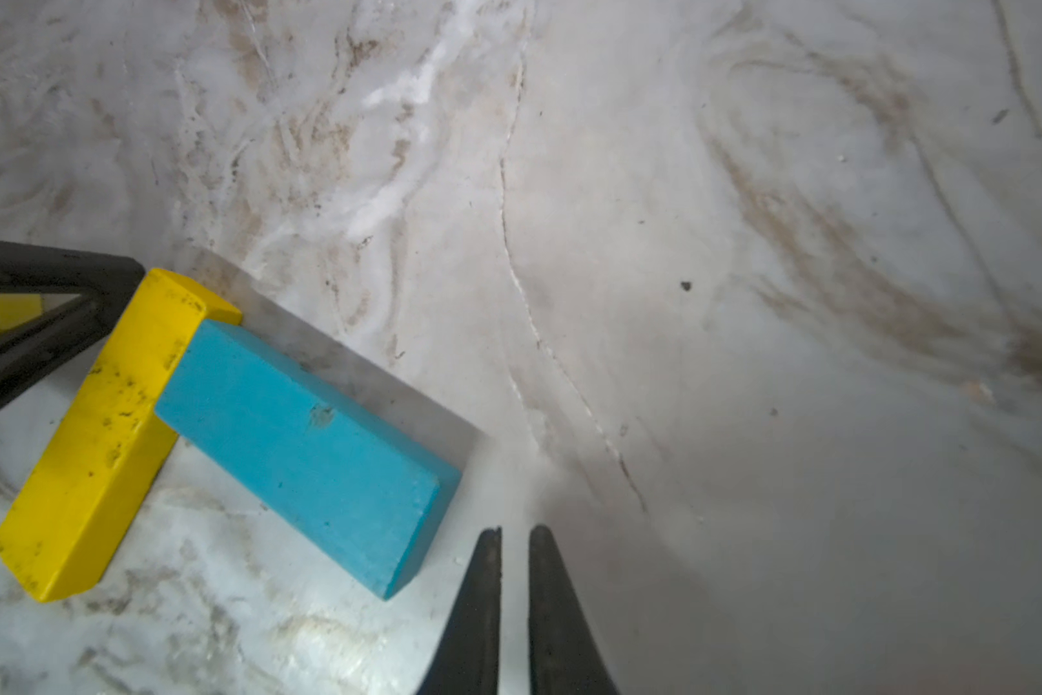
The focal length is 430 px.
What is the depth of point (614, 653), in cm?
10.0
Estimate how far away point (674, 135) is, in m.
0.12
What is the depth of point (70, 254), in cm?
13.5
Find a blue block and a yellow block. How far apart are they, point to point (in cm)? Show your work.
Blue block: pixel (350, 480), depth ≈ 10.9 cm
Yellow block: pixel (83, 491), depth ≈ 12.7 cm
Offset across the image ≈ 8.6 cm
Depth offset = 12.7 − 10.9 = 1.8 cm
Total distance = √(offset across the image² + depth offset²) = √(8.6² + 1.8²) = 8.8 cm
